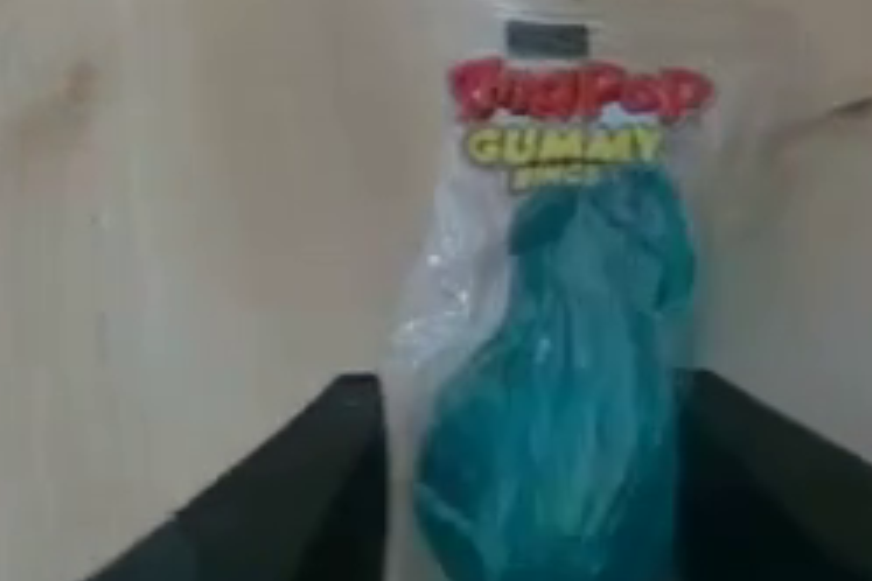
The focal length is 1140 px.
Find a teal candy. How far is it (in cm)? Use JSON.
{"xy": [548, 456], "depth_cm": 9.3}
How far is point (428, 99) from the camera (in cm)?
12.6
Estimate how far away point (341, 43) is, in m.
0.131
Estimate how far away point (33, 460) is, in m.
0.121
